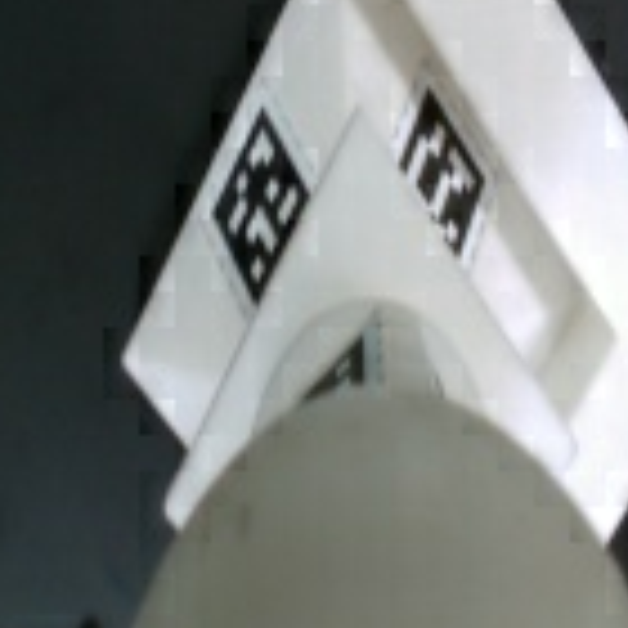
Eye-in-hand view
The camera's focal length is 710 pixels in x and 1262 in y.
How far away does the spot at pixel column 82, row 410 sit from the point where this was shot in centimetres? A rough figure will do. Roughly 20 cm
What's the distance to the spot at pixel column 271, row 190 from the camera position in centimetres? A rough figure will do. Roughly 17 cm
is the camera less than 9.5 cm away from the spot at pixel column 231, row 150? No
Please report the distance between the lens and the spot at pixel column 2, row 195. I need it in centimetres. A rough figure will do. Roughly 19 cm
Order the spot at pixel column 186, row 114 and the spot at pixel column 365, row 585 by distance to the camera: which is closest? The spot at pixel column 365, row 585
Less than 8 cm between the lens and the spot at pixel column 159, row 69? No
